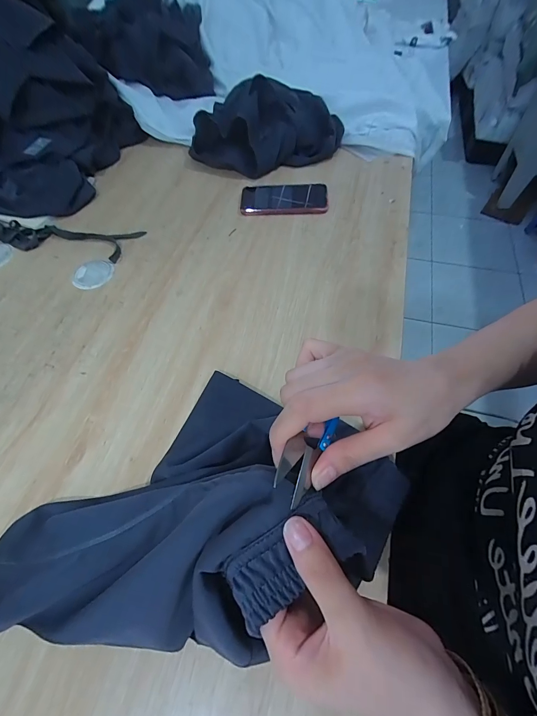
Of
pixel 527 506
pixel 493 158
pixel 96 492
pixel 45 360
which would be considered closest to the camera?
pixel 527 506

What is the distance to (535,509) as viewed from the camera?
19.9 cm

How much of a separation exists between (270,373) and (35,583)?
1.006ft

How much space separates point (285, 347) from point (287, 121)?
51.7 cm

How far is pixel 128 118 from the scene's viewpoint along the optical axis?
74.3 centimetres

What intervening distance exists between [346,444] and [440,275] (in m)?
1.67

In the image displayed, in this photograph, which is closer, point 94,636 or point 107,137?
point 94,636

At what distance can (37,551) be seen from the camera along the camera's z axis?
0.30m

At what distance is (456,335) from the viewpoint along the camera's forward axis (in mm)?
1401

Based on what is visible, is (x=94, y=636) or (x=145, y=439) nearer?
(x=94, y=636)

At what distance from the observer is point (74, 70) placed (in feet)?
2.12

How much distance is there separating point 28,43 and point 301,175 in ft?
1.76

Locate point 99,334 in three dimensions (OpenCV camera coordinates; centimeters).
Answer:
(-24.6, -3.4, 47.9)

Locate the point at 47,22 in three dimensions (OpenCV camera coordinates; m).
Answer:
(-0.419, -0.635, 0.625)

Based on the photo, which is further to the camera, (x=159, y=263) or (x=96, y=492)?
(x=159, y=263)

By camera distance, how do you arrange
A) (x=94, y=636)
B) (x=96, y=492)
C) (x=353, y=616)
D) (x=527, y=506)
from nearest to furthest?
(x=353, y=616)
(x=527, y=506)
(x=94, y=636)
(x=96, y=492)

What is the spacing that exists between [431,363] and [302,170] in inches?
23.78

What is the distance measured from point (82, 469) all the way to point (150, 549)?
0.476 ft

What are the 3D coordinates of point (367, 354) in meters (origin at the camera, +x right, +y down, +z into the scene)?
(0.069, -0.003, 0.229)

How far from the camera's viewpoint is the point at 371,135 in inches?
28.16

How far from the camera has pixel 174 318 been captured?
487 mm

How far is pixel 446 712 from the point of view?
0.491ft

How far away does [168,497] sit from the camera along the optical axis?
1.006 ft
